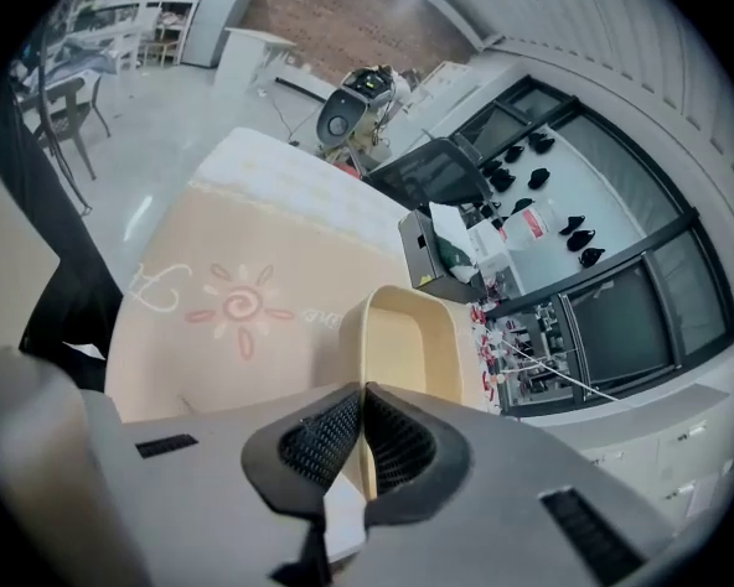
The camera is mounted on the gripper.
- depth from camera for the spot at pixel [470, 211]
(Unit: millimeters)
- 2206 mm
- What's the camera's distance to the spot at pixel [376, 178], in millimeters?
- 777 mm
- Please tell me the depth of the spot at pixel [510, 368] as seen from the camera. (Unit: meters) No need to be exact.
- 1.60 m
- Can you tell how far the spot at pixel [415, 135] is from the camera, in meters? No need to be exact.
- 2.63 m
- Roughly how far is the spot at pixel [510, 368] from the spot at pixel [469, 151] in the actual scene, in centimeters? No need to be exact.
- 310 cm
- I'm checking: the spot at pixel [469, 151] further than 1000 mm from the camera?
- yes
